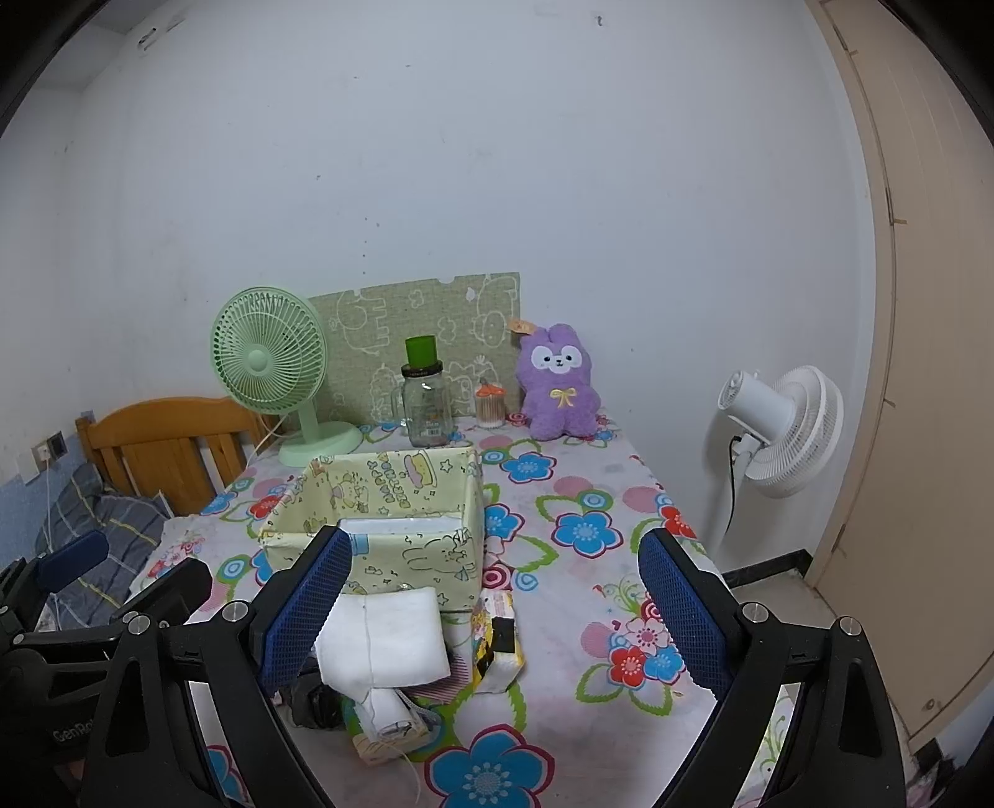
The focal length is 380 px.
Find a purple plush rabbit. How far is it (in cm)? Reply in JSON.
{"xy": [553, 363], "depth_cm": 65.9}
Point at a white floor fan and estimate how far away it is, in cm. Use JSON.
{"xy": [792, 422], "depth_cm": 58.7}
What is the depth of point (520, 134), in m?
0.58
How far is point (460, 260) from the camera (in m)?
0.68
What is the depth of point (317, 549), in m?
0.09
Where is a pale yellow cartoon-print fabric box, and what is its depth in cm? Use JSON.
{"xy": [412, 486], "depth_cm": 43.0}
